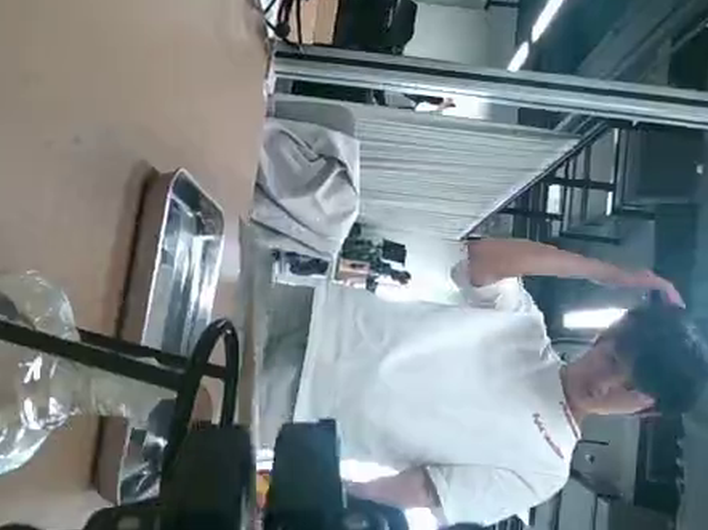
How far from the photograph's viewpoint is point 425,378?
4.271 ft

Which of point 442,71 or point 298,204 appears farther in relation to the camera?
point 298,204

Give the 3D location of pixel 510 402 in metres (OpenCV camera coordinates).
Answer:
(0.318, 0.283, 1.301)

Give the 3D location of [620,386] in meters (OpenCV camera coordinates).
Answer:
(0.501, 0.230, 1.209)

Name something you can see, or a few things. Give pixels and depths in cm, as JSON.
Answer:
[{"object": "white T-shirt", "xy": [438, 388], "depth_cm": 129.8}]

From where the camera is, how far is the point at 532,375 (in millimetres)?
1327

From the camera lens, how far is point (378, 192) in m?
6.176

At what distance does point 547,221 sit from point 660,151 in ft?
6.615

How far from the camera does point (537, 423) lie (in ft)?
4.240

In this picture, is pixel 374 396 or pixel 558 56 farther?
pixel 558 56

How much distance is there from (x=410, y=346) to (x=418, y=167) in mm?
4254

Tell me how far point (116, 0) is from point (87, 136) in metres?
0.088

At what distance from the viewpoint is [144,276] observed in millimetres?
446

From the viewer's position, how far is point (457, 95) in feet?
2.998

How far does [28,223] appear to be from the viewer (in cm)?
30.3

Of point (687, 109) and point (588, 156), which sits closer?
point (687, 109)

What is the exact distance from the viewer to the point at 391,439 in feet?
4.137

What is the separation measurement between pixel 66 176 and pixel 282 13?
1.999ft
